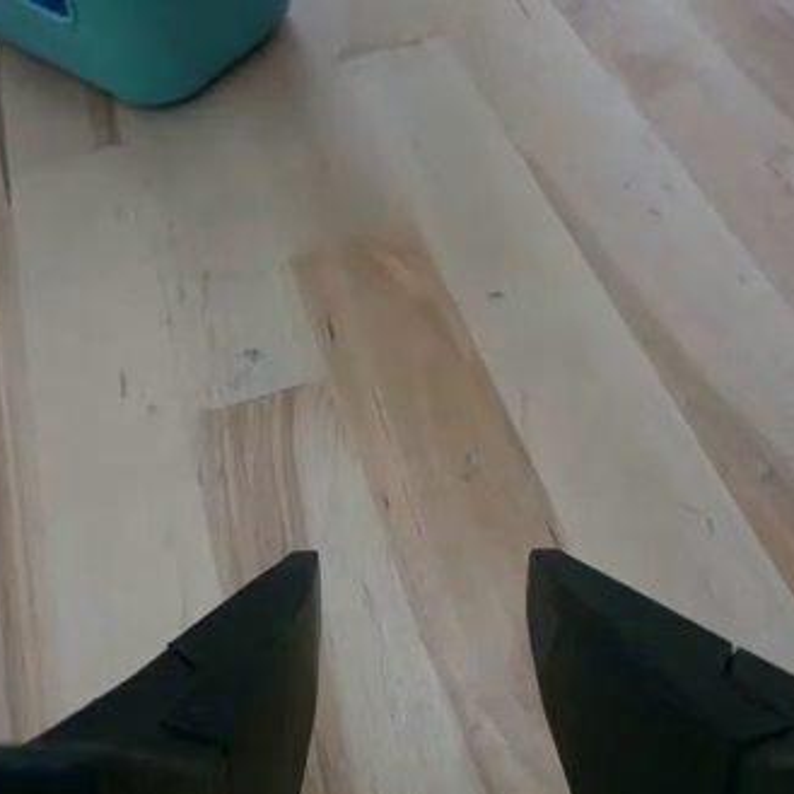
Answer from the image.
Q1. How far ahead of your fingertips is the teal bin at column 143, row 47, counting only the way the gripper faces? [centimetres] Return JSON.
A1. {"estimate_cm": 19.6}

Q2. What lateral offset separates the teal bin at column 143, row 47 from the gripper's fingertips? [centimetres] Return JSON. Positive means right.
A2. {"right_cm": -8.3}

